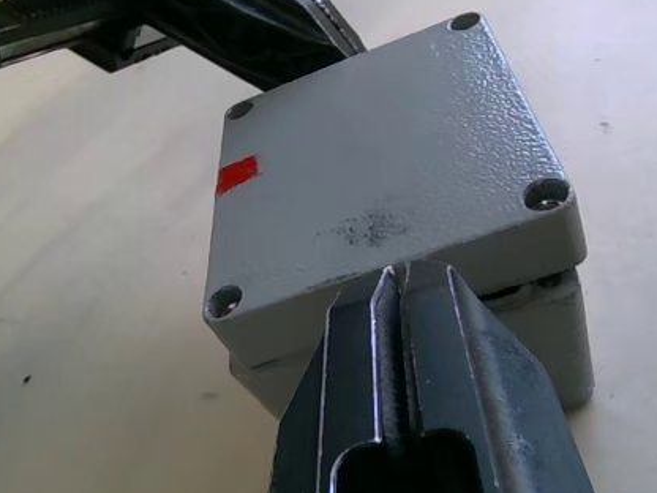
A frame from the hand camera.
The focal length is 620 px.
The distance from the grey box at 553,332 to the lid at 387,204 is 1.7 in.
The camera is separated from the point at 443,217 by 4.2 in.
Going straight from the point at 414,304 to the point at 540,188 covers 1.3 in.
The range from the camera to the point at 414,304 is 3.5 in.
